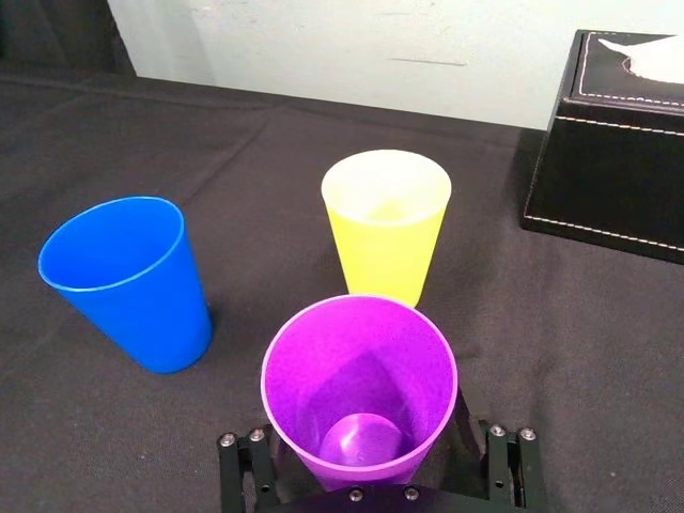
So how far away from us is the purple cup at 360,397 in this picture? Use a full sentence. From the lens, the purple cup at 360,397 is about 7.8 inches away.
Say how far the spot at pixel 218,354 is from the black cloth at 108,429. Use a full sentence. The actual distance between the spot at pixel 218,354 and the black cloth at 108,429 is close to 2.5 inches.
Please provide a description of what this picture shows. The picture shows a blue cup, a yellow cup and a purple cup on a dark cloth, with a black tissue box to the right and a gripper at the bottom edge.
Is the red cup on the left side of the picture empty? The cup on the left is blue, not red.
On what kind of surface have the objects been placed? The objects are on a surface covered with dark cloth.
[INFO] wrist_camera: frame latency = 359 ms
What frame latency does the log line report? 359 ms
